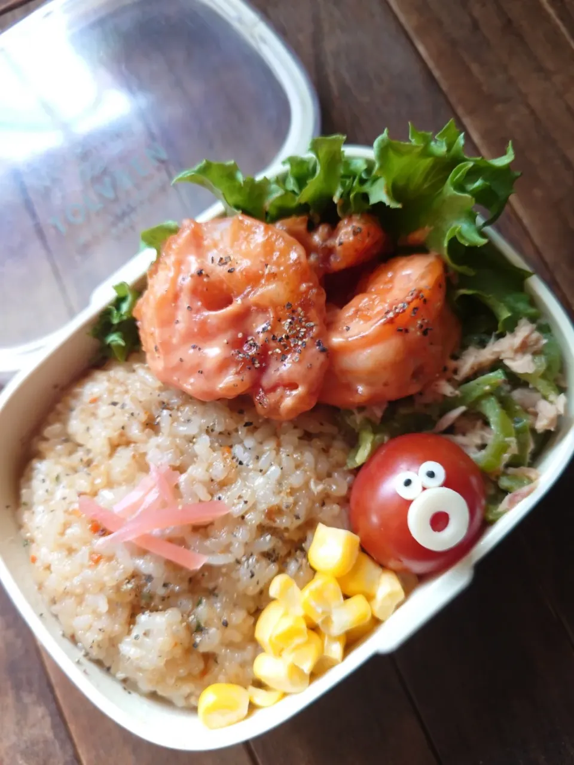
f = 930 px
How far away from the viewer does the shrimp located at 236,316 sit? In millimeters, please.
The camera is 200 millimetres from the shrimp located at 236,316.

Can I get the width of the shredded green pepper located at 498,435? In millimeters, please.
Approximately 5 millimetres.

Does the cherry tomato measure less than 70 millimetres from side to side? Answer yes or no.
yes

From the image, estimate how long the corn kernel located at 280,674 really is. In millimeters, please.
Approximately 12 millimetres.

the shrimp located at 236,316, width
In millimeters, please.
Approximately 41 millimetres.

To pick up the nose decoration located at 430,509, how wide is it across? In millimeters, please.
13 millimetres or so.

